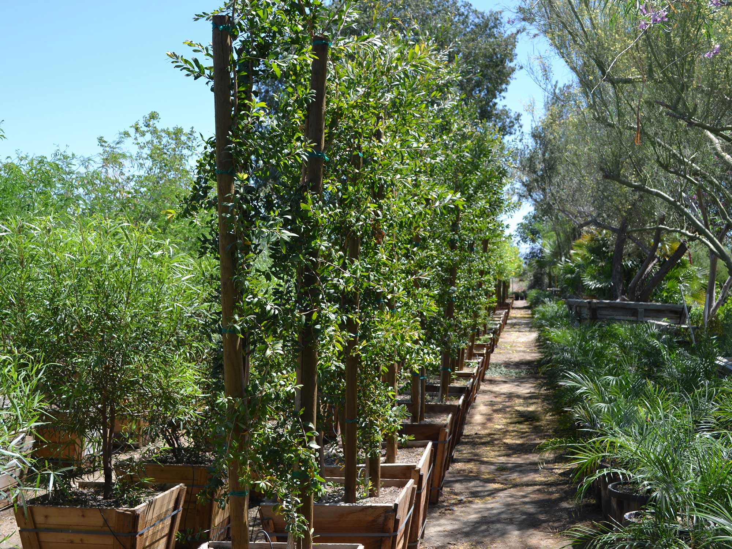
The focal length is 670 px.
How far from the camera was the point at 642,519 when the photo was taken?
12.2ft

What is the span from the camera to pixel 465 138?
7.86m

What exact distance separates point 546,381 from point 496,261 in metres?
2.75

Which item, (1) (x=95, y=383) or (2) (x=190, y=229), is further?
(2) (x=190, y=229)

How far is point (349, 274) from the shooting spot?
11.1 feet

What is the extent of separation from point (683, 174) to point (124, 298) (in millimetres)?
6251

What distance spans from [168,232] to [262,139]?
785 cm

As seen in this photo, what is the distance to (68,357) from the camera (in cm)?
416

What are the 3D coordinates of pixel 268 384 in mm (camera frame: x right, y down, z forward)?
(-398, 450, 2744)

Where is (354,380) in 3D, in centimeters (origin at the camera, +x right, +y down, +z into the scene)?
(-7, 68, 433)

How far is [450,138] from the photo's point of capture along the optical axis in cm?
689

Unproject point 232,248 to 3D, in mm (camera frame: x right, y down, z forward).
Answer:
(-517, -101, 2604)

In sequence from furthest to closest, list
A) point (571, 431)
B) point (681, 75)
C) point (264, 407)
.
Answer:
1. point (571, 431)
2. point (681, 75)
3. point (264, 407)

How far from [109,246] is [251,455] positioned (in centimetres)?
223

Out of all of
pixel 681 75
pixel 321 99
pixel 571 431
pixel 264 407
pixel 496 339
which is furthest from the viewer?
pixel 496 339

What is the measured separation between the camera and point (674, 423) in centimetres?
450

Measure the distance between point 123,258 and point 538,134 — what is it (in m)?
18.1

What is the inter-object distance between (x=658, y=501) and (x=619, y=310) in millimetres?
11774

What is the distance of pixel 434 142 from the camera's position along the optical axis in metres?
4.93

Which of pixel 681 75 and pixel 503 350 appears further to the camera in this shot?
pixel 503 350

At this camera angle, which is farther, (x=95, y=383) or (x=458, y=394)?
(x=458, y=394)

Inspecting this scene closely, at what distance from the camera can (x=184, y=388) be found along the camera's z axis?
435 centimetres

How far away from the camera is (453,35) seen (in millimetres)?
17406
